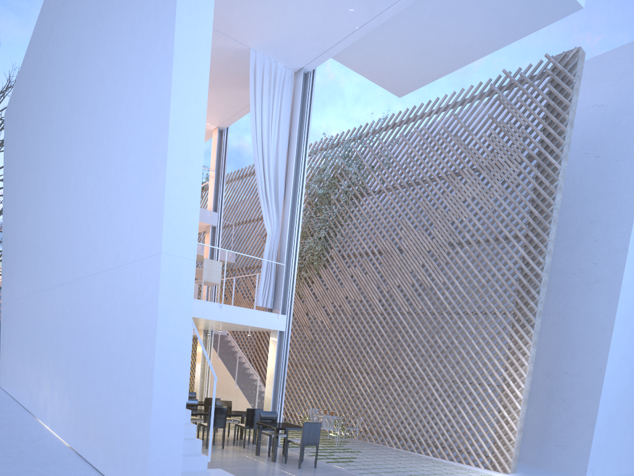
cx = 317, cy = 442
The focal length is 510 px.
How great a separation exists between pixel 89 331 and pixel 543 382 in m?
5.00

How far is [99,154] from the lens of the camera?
11.8 ft

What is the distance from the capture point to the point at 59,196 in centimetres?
469

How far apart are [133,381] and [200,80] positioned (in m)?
1.61

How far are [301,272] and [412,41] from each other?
10.5 feet

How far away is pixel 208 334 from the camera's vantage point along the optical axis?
681cm

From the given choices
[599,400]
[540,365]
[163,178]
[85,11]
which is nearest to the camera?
[163,178]

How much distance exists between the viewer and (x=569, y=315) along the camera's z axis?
588cm

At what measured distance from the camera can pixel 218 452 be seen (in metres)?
4.83

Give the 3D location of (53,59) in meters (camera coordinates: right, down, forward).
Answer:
(-2.54, -3.69, 4.91)

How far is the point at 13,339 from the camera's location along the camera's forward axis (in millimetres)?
7277

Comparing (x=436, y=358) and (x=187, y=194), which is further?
(x=436, y=358)

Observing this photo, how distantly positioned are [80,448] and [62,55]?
3598 mm

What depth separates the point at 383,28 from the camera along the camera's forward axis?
4.59 metres

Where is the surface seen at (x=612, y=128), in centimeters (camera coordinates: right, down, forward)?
(320, -340, 551)

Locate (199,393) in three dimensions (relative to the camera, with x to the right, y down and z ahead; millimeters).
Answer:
(-1603, -671, 6958)

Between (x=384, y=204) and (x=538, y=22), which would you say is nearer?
(x=538, y=22)

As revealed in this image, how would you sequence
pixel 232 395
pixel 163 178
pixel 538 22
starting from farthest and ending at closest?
pixel 232 395 → pixel 538 22 → pixel 163 178

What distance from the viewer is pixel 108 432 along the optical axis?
11.2 ft

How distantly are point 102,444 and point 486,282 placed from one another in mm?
4302

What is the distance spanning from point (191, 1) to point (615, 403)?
553cm

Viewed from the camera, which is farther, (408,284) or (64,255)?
(408,284)

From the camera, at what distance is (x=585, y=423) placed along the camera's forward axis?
5737mm
